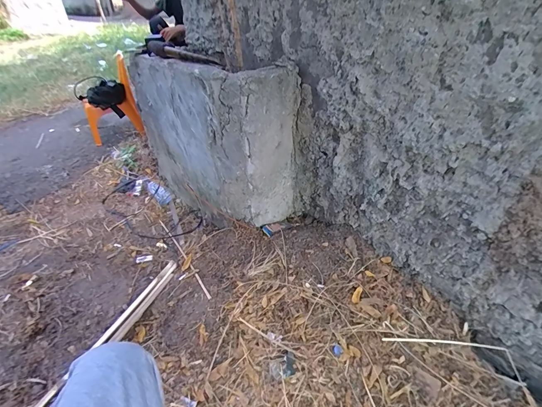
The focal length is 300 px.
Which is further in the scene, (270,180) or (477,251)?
(270,180)

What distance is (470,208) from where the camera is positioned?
0.721 meters

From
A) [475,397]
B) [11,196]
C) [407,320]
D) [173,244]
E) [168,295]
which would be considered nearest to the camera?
[475,397]

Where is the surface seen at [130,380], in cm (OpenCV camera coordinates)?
(-18.9, 23.9, 40.5)

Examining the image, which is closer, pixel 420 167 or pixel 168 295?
pixel 420 167

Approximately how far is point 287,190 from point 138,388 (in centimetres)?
81.9

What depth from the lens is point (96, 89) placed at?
61.75 inches

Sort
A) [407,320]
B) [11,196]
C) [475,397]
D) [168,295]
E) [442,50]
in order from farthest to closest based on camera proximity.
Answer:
1. [11,196]
2. [168,295]
3. [407,320]
4. [475,397]
5. [442,50]

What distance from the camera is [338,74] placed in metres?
0.824

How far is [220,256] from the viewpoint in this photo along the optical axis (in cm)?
105.6

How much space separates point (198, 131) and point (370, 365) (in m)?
0.835

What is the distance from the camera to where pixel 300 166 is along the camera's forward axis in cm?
107.4

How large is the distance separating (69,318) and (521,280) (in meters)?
1.260

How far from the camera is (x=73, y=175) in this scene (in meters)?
1.512

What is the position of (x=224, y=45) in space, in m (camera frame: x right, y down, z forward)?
(-0.163, -0.551, 1.046)

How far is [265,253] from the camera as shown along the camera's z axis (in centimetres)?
100.7

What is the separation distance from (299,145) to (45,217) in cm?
117.1

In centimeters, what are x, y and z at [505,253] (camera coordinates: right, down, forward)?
(54.9, 11.8, 70.0)

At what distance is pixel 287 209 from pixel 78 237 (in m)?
0.868

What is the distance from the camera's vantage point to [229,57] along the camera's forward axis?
42.83 inches

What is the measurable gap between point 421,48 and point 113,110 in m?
1.624

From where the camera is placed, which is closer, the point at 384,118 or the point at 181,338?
the point at 384,118

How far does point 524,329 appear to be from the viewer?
746mm
